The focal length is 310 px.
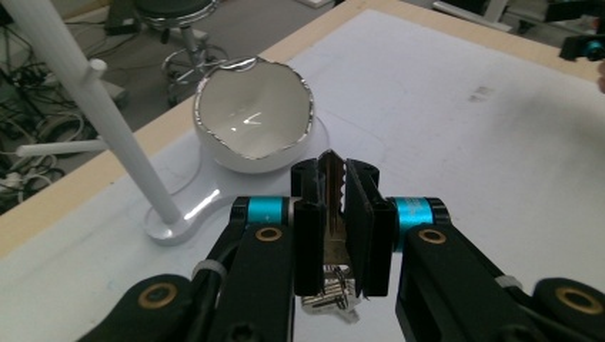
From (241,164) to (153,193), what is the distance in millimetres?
88

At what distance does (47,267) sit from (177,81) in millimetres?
1212

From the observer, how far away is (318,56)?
547 mm

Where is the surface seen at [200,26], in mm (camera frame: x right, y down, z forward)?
(-651, -923, 1963)

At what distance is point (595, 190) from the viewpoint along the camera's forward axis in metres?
0.37

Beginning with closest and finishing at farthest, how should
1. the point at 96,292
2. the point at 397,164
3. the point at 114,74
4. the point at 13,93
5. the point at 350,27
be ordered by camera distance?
the point at 96,292
the point at 397,164
the point at 350,27
the point at 13,93
the point at 114,74

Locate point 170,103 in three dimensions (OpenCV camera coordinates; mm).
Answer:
(-621, -319, 1451)

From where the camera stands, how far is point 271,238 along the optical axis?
2.75 inches

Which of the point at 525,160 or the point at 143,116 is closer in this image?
the point at 525,160

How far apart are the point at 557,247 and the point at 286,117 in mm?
329

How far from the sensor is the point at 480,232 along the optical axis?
0.33m

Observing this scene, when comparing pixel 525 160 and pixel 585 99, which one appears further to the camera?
pixel 585 99

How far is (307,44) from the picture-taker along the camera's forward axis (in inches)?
23.56

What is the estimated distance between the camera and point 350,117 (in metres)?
0.45

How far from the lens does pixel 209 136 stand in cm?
30.7

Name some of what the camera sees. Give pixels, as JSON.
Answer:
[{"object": "silver key", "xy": [328, 207]}, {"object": "ring", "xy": [328, 295]}]

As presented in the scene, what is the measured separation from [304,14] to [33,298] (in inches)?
83.12

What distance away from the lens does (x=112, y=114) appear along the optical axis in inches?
8.62
